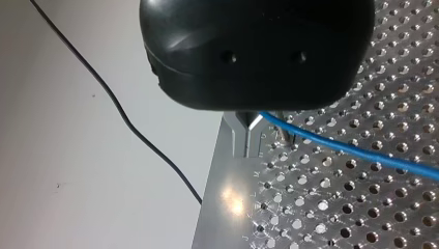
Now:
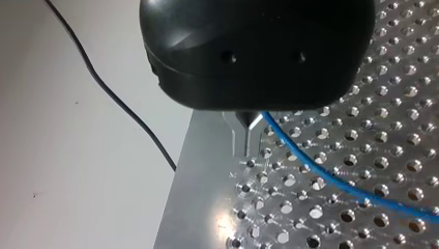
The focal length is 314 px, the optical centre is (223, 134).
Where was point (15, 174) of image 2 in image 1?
[39, 166]
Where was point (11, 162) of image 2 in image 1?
[35, 154]
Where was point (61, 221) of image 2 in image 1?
[85, 211]
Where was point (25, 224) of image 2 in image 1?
[52, 213]
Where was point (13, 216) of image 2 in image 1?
[41, 206]
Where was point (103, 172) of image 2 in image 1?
[122, 165]
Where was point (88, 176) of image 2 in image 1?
[108, 169]
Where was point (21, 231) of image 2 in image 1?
[48, 220]
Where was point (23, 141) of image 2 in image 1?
[45, 134]
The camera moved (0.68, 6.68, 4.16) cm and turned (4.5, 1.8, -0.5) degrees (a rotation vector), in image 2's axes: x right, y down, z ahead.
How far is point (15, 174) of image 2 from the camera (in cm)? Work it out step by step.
Match in image 1: (39, 166)
Lens distortion: small
Without the rotation = (39, 166) rotated by (-4.5, -1.8, 0.5) degrees = (23, 190)
Shift in y = 190 − 174 = 16 px
Pixels from centre = 190 − 134 = 56 px
Depth = (focal length × move down − pixels from centre × move ahead) / shift = (314 × 6.68 − 56 × 4.16) / 16 = (2097.52 − 232.96) / 16 = 1864.56 / 16 = 116.5 cm
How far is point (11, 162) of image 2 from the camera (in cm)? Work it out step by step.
Match in image 1: (35, 154)
Lens distortion: small
Without the rotation = (35, 154) rotated by (-4.5, -1.8, 0.5) degrees = (19, 178)
Shift in y = 178 − 162 = 16 px
Pixels from centre = 178 − 134 = 44 px
Depth = (focal length × move down − pixels from centre × move ahead) / shift = (314 × 6.68 − 44 × 4.16) / 16 = (2097.52 − 183.04) / 16 = 1914.48 / 16 = 119.7 cm
